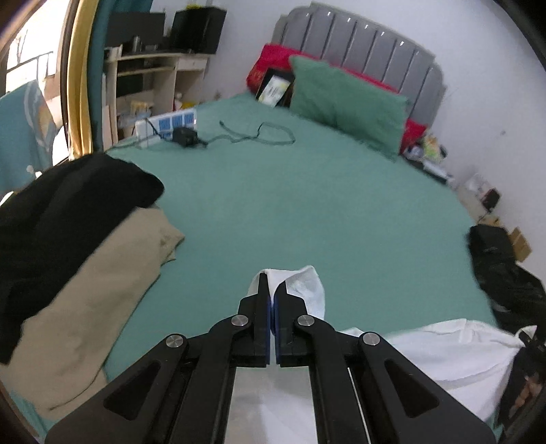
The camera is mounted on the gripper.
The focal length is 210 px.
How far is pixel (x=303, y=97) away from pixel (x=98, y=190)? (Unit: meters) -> roughly 1.028 meters
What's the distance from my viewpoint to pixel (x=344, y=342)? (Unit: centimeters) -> roughly 6.8 centimeters
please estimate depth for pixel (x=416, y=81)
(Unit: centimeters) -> roughly 105.7 centimeters
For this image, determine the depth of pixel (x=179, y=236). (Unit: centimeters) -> roughly 26.3 centimeters
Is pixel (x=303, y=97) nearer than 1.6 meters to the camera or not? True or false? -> true
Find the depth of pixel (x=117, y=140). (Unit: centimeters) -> roughly 103.8 centimeters
